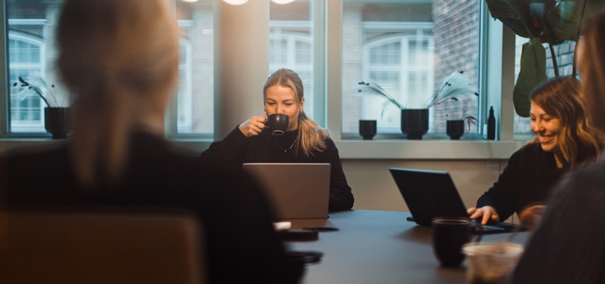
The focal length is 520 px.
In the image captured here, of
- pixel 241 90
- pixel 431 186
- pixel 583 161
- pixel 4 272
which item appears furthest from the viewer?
pixel 241 90

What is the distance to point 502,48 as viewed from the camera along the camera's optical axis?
3.93 metres

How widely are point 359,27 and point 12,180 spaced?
11.5ft

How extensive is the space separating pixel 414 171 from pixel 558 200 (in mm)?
976

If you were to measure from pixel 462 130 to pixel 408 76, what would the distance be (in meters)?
0.60

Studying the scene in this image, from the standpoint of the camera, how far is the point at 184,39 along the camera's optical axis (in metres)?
4.07

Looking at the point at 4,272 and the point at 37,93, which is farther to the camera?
the point at 37,93

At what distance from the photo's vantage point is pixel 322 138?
111 inches

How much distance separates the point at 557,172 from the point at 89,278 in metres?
2.31

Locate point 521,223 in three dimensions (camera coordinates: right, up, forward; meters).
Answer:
(0.67, -0.25, 1.58)

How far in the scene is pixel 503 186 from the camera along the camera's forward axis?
2516mm

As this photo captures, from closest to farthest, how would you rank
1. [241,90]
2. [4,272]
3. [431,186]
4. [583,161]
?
[4,272], [431,186], [583,161], [241,90]

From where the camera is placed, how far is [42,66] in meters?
4.15

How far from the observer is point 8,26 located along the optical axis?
13.7 ft

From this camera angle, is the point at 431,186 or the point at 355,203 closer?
the point at 431,186

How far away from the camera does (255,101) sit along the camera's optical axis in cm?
363

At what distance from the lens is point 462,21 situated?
415 cm

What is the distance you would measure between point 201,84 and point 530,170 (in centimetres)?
255

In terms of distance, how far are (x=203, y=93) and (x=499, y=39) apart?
2.34 m

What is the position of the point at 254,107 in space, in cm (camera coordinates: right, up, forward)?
(-34, 24, 363)

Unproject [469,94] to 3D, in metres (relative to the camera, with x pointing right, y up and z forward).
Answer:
(1.25, 0.36, 3.88)

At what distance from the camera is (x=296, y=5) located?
4.05 metres

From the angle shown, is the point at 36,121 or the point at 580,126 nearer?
the point at 580,126
